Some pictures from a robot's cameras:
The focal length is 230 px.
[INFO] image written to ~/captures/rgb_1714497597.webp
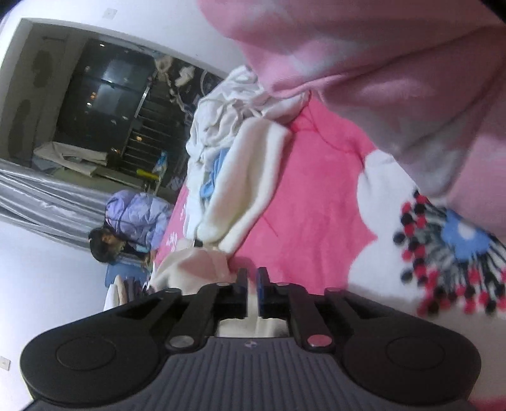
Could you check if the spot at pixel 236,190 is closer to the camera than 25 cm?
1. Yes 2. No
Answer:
2.
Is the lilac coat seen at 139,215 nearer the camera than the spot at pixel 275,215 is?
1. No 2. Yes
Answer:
1.
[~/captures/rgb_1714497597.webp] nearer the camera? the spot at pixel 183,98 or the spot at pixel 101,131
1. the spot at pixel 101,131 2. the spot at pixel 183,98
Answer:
2.
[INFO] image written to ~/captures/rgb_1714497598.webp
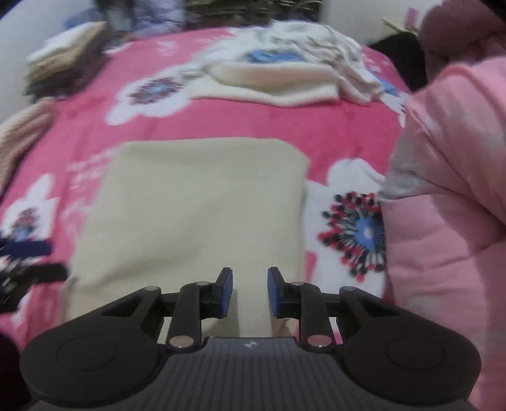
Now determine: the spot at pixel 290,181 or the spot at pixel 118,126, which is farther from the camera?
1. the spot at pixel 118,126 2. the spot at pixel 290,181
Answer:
1.
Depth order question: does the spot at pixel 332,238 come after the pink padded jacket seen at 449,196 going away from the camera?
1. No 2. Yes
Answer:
2.
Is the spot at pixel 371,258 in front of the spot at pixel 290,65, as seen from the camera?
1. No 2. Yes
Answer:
2.
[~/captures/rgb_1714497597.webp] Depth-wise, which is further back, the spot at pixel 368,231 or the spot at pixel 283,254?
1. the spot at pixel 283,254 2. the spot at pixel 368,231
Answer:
1.
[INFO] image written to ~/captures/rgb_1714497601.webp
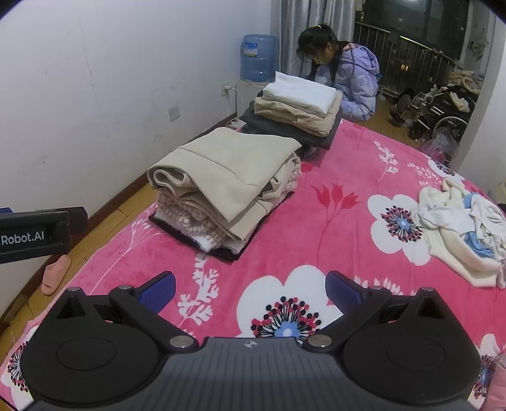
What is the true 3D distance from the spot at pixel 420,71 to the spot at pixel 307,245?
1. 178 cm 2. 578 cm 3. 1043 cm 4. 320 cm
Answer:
4.
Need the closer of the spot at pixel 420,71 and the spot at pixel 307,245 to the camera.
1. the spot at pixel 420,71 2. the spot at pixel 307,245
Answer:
2.
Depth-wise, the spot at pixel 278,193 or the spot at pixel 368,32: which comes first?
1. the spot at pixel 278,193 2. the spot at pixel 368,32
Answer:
1.
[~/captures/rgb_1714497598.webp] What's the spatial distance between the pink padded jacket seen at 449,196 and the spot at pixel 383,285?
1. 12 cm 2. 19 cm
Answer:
1.
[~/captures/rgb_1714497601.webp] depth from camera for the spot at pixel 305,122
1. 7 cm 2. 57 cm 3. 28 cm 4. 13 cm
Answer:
2.
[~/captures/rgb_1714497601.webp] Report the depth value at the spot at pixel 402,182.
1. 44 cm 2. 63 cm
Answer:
2.
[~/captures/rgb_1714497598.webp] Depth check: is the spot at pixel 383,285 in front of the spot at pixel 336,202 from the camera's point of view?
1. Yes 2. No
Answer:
1.
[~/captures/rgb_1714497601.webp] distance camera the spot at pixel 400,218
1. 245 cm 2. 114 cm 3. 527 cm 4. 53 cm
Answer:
4.
